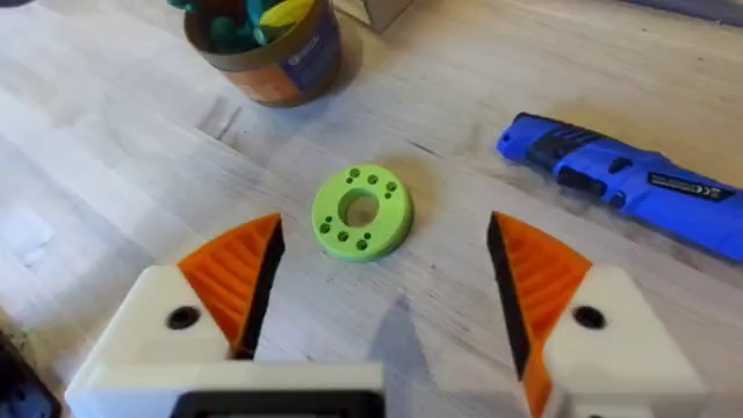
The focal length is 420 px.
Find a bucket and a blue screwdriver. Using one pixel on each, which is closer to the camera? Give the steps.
Bucket: pixel (269, 52), depth ≈ 36.9 cm
Blue screwdriver: pixel (615, 179), depth ≈ 30.3 cm
Compare the depths: 30.3 < 36.9
Answer: blue screwdriver
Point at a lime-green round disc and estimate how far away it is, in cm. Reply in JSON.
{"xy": [362, 211], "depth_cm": 38.6}
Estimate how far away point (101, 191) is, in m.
0.485
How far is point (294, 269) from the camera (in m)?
0.387
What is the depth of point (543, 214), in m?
0.348
